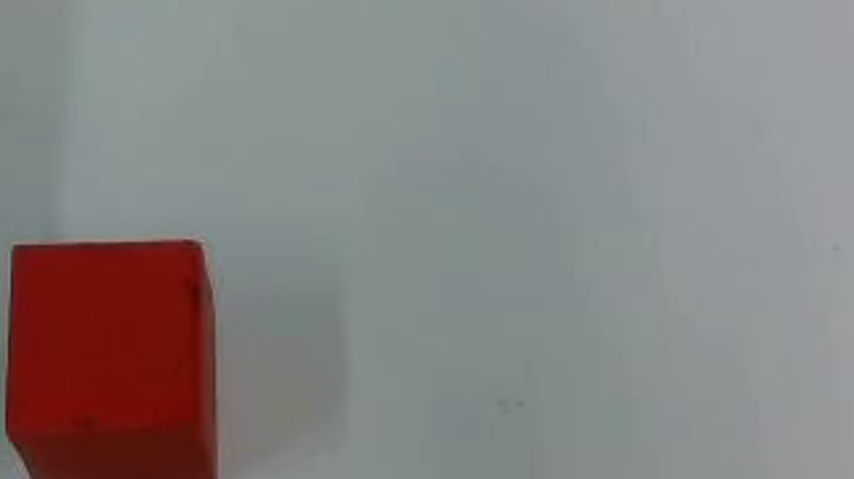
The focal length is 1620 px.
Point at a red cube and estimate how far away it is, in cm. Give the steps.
Position in the image: (113, 360)
Endpoints: (7, 367), (215, 362)
Size in the image = sqrt((215 - 7)^2 + (367 - 362)^2) = 208 px
True size: about 5.0 cm
Distance = focal length * true size / size in the image = 1620 * 5.0 / 208 = 38.9 cm
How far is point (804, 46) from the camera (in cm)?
47.2
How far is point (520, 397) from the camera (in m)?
0.433
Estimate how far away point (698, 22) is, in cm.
47.8
